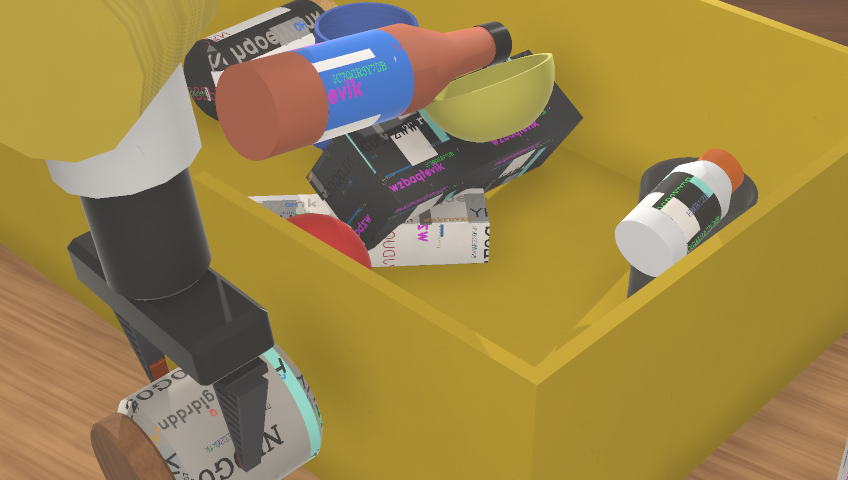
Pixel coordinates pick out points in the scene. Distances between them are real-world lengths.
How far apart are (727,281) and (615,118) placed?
341 mm

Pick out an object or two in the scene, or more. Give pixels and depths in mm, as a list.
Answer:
- box [426, 165]: 931 mm

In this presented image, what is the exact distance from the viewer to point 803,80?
0.915 m

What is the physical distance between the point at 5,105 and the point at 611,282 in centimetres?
52.5

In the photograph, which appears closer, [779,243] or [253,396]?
[253,396]

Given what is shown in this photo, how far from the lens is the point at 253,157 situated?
0.826 metres

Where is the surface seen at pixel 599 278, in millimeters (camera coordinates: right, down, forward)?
(125, 27, 959)

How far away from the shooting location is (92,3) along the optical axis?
19.53 inches

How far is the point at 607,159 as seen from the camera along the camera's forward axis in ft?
3.527

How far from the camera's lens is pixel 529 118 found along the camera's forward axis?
0.916 meters

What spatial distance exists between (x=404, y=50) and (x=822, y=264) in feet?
0.967

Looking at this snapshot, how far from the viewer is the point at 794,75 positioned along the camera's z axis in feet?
3.011

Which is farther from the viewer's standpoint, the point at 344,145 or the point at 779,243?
the point at 344,145

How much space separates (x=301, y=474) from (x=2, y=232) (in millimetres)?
329

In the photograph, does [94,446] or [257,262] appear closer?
[94,446]

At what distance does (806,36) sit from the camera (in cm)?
90.2

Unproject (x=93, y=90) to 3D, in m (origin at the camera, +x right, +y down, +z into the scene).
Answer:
(-0.127, -0.057, 0.518)

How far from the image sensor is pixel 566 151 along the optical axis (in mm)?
1099
